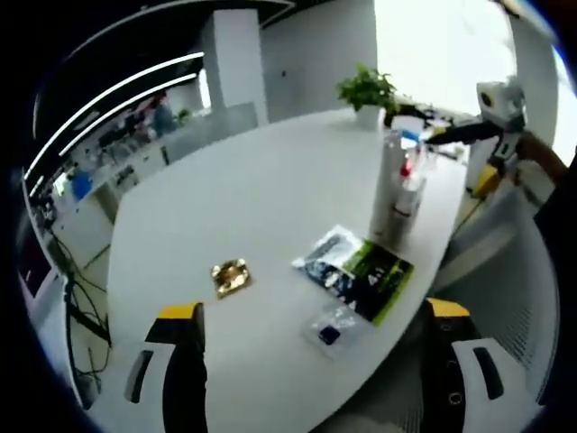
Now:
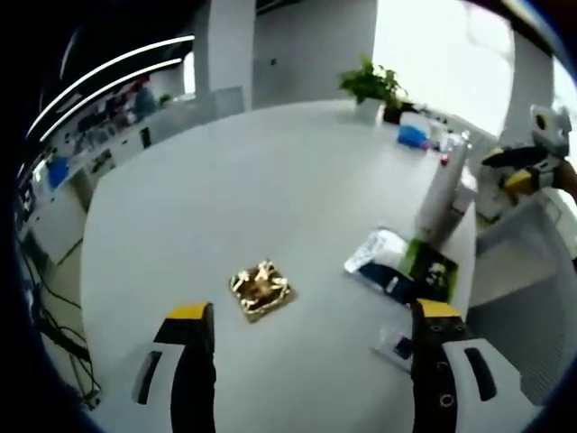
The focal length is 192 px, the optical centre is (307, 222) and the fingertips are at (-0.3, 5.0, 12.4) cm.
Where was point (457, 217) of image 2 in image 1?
[403, 219]
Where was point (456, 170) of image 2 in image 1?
[393, 172]
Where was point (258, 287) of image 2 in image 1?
[229, 275]
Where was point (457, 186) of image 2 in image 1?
[396, 188]
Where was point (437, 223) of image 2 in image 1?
[386, 225]
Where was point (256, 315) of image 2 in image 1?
[223, 293]
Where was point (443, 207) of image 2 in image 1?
[386, 209]
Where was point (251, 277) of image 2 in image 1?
[226, 268]
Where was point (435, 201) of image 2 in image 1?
[379, 205]
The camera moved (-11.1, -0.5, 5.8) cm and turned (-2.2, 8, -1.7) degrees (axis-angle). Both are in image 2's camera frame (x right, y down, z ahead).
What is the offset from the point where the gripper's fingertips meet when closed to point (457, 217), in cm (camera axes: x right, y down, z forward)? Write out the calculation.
Same point in image 1: (403, 219)
Lens distortion: too large to triangulate
Estimated depth ≈ 21.0 cm
Right of the camera ≈ 21.2 cm
Down from the camera ≈ -0.6 cm
From the fingertips = (right, down, depth) - fingertips = (21.2, -0.6, 21.0) - (-0.3, 5.0, 12.4) = (21.5, -5.6, 8.6) cm
Between the fingers? no
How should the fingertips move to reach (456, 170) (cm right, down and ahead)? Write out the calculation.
Same point in image 1: (393, 172)
Lens distortion: too large to triangulate
Estimated depth ≈ 17.0 cm
Right of the camera ≈ 17.7 cm
Down from the camera ≈ -6.2 cm
From the fingertips = (right, down, depth) - fingertips = (17.7, -6.2, 17.0) - (-0.3, 5.0, 12.4) = (18.0, -11.2, 4.6) cm
Between the fingers? no
